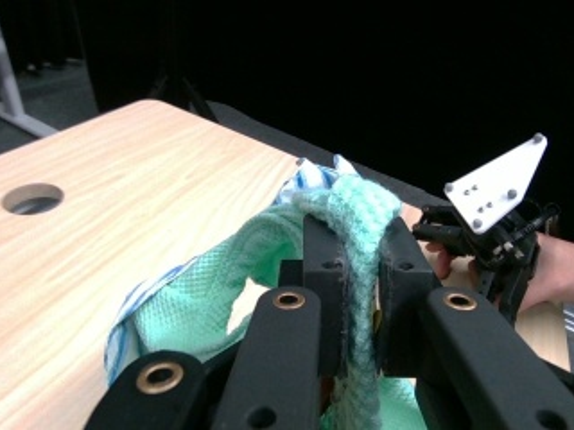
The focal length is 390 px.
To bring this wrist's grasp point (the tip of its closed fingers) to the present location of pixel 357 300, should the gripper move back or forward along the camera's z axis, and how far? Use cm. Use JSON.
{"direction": "back", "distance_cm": 2.8}

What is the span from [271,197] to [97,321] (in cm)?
21.9

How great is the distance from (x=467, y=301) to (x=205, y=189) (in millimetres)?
400

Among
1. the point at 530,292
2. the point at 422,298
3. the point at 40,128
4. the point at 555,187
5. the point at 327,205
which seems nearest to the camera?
the point at 422,298

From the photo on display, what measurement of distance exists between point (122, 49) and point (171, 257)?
133.4cm

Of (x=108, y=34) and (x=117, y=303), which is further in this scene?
(x=108, y=34)

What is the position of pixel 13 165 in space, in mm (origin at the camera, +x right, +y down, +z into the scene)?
(-284, -51, 426)

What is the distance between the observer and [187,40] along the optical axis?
57.78 inches

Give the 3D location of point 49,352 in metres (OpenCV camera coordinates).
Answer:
(-0.163, 0.095, 0.280)

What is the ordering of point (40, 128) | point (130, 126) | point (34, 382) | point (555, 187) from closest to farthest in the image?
point (34, 382), point (130, 126), point (555, 187), point (40, 128)

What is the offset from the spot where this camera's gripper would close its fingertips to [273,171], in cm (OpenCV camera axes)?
(-3.4, -6.3, 38.4)

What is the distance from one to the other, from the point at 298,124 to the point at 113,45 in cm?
70.7

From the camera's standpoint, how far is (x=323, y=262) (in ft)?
0.267

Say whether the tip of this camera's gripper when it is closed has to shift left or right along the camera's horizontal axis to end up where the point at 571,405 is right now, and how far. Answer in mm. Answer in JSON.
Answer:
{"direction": "right", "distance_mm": 17}

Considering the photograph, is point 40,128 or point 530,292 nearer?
point 530,292

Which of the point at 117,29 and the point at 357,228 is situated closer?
the point at 357,228

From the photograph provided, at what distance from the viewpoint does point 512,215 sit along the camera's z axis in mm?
289

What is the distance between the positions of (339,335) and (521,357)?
0.117 ft

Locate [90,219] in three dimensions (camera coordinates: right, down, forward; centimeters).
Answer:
(-18.5, 0.4, 38.3)

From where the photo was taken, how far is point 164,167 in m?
0.466

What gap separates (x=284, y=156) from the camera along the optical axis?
52.5 centimetres

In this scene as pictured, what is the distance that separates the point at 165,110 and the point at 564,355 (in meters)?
0.562

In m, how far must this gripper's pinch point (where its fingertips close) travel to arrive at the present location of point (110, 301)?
0.266

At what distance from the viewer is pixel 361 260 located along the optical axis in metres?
0.085

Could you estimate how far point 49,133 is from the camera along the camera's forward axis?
157.9 centimetres

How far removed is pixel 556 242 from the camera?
32.9 cm

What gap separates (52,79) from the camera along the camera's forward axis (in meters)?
1.975
